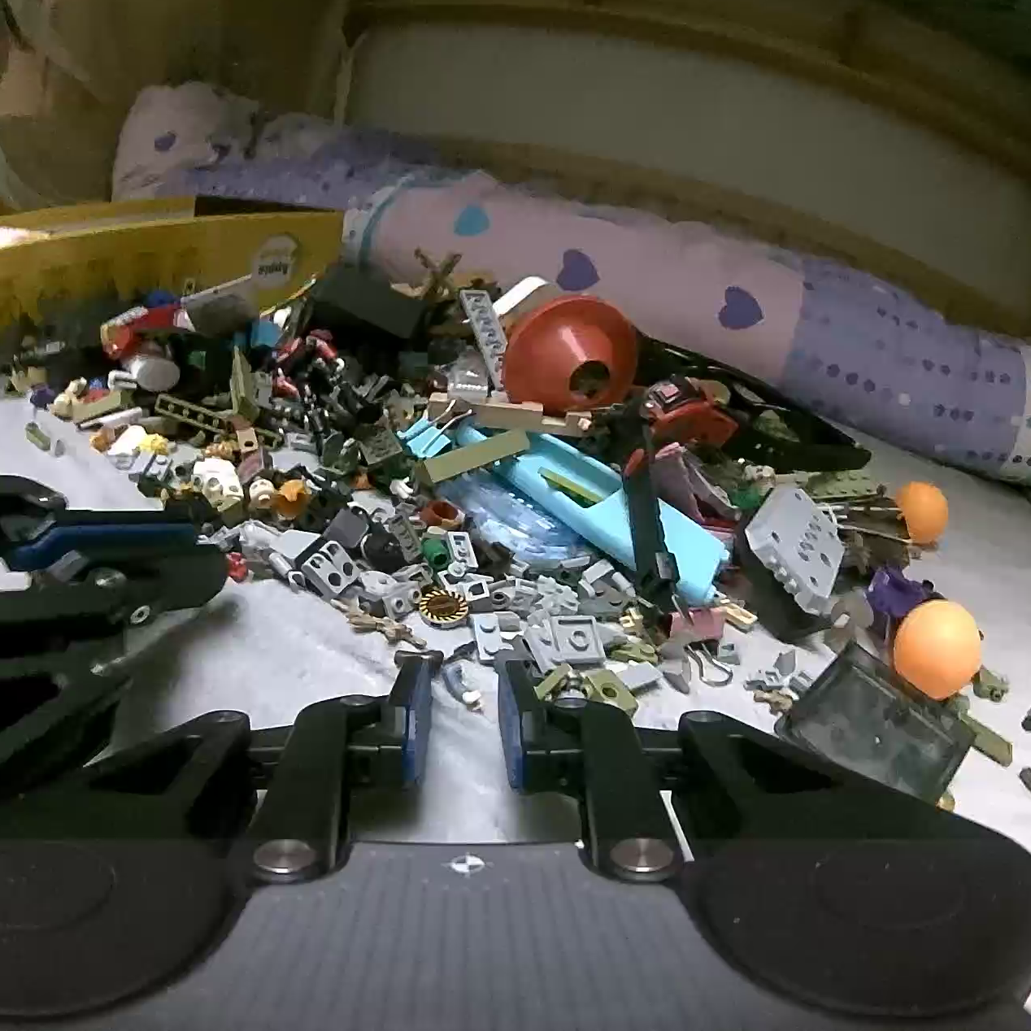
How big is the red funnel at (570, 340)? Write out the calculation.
Real size ≈ 5.6 cm
Endpoints: (570, 294), (570, 411)
Apparent size = 411 - 294 = 117 px
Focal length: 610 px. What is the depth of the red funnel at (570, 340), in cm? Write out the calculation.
Distance from the camera = focal length * real size / apparent size = 610 * 5.6 / 117 = 29.2 cm
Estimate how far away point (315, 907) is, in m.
0.048
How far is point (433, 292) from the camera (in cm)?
33.0
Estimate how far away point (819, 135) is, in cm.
99.8
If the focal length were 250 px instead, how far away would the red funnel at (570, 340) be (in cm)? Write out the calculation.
Distance from the camera = focal length * real size / apparent size = 250 * 5.6 / 117 = 12.0 cm
